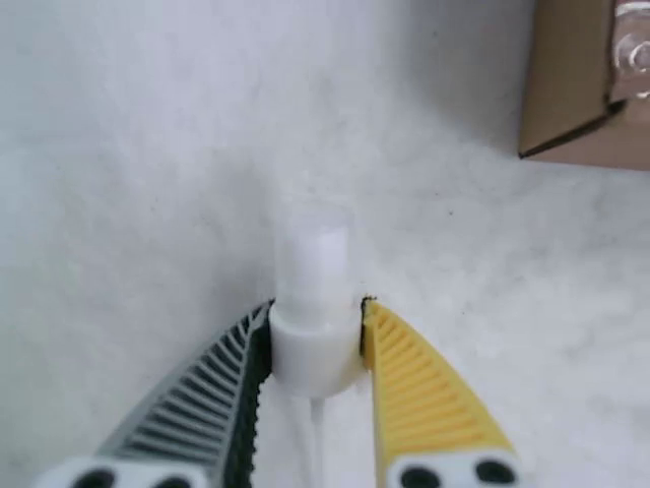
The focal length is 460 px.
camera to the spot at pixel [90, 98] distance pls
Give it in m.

0.166

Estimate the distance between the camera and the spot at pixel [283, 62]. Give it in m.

0.158

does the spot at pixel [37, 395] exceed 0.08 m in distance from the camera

Yes

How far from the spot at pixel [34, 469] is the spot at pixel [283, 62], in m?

0.173

